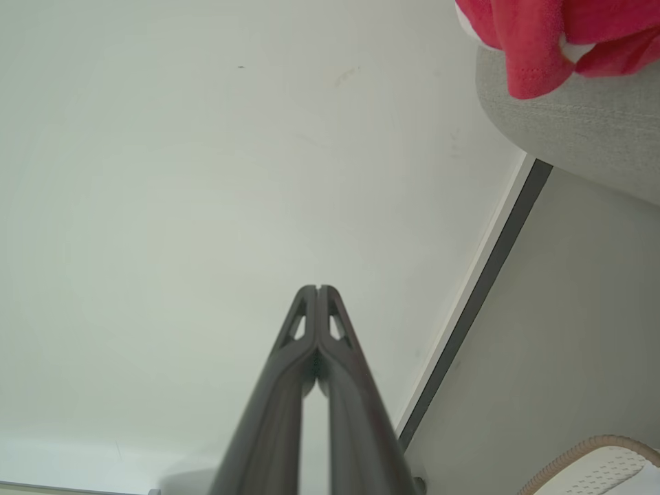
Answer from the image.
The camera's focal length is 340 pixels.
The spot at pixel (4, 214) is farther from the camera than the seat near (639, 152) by 38.8 cm.
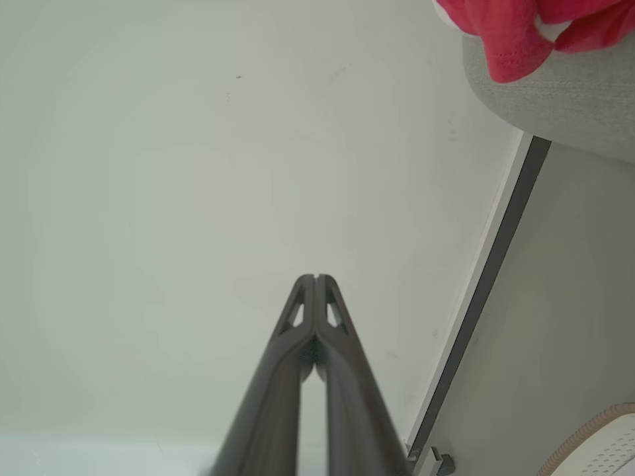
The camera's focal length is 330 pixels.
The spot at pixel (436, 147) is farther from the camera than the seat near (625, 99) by 44.5 cm.
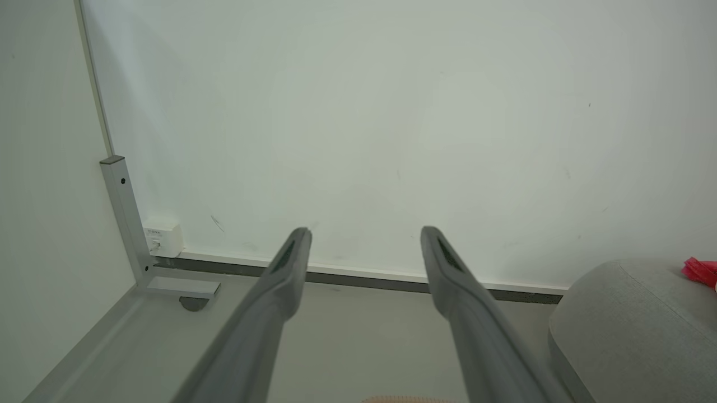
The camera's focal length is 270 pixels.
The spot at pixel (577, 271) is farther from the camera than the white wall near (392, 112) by 21.5 cm.
